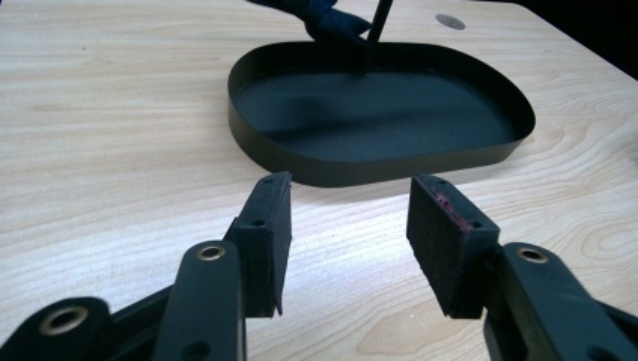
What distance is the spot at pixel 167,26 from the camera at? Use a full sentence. The spot at pixel 167,26 sits 33.6cm from the camera.
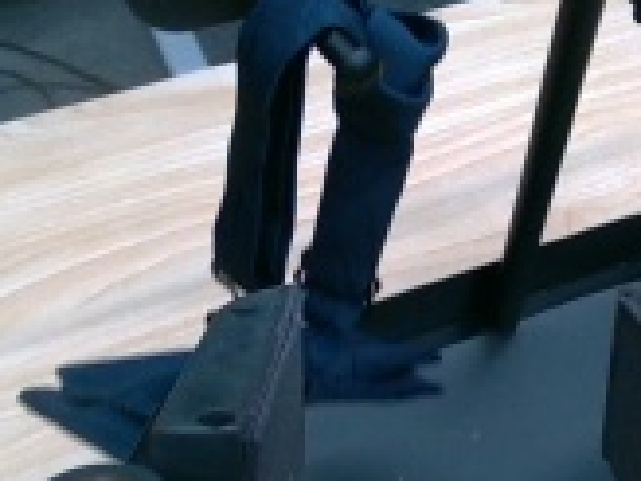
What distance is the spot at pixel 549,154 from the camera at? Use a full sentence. The spot at pixel 549,154 sits 26.2cm from the camera.
